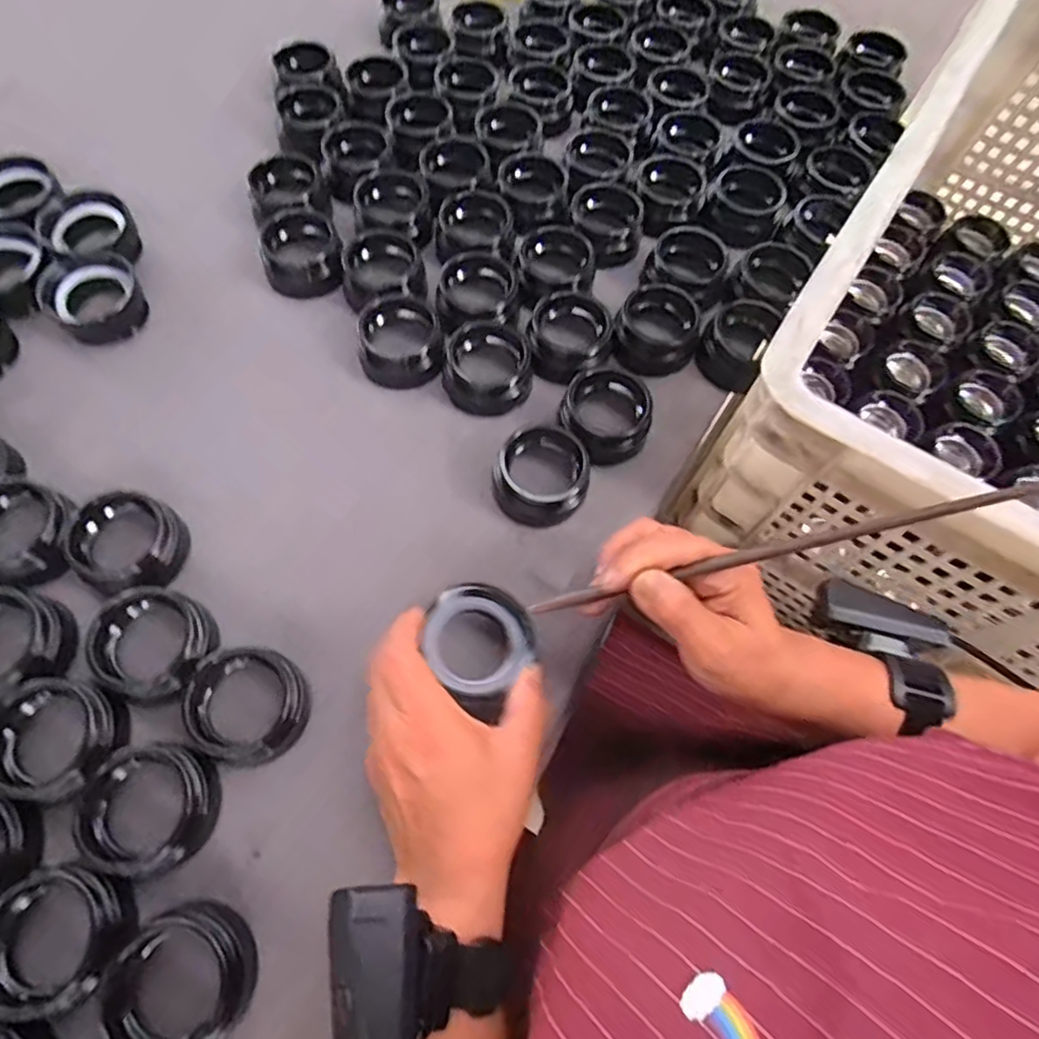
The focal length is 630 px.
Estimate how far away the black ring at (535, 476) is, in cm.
43.3
